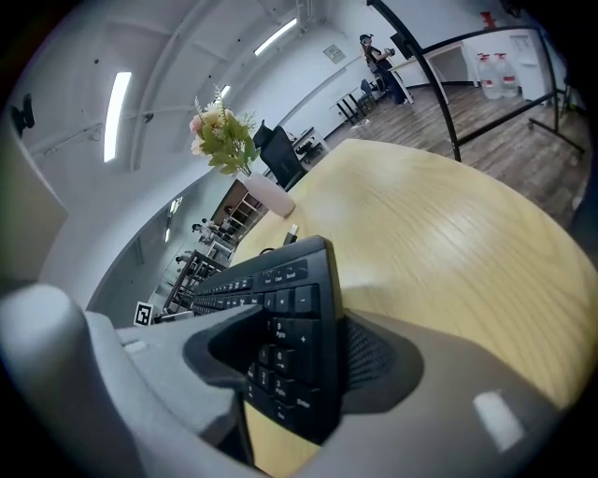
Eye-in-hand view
which nearer pixel (346, 123) or pixel (346, 296)	pixel (346, 296)
nearer item, pixel (329, 119) vs pixel (265, 298)	pixel (265, 298)
distance from pixel (346, 296) to pixel (265, 298) (centimetres)	7.2
